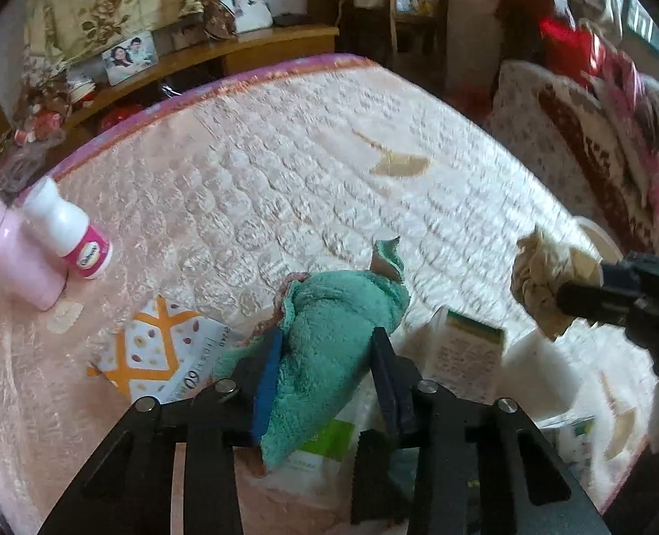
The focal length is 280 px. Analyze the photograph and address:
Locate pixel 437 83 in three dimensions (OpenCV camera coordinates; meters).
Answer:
(0.571, -0.969, 1.129)

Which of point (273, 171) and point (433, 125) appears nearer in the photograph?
point (273, 171)

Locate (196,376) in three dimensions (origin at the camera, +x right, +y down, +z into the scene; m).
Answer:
(-0.078, 0.065, 0.140)

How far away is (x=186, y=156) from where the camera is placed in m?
0.286

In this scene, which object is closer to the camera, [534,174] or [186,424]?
[186,424]

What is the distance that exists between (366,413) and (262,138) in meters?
0.302

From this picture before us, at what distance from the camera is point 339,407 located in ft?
0.339

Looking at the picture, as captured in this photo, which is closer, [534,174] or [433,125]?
[433,125]

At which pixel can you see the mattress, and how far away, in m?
(285,166), 0.267 m

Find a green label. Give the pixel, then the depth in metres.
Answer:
(325, 447), 0.123 metres

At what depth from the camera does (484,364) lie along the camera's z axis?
13.6 cm

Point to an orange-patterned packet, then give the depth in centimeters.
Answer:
(160, 353), 14.0 centimeters

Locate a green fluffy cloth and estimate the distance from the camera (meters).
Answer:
(334, 335), 0.111 meters

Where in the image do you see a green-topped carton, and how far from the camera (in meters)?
[468, 353], 0.140 meters

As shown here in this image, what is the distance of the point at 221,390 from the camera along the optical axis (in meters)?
0.072

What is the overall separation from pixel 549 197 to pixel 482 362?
0.263 metres

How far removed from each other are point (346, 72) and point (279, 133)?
259 mm

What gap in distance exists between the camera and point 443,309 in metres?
0.156

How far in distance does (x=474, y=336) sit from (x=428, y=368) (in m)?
0.036

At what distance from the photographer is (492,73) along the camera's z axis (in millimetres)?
1079

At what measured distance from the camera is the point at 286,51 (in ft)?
3.086

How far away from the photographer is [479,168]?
273mm
